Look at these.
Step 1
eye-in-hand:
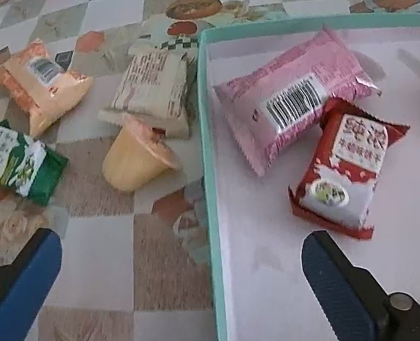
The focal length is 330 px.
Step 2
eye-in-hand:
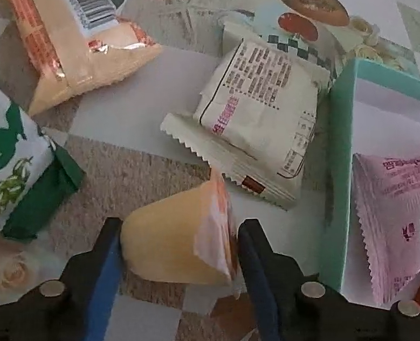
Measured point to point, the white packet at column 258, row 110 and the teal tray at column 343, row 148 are 40 mm apart.
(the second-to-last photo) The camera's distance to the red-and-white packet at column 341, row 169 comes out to 173 mm.
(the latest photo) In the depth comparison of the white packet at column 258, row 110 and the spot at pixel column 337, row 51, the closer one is the white packet at column 258, row 110.
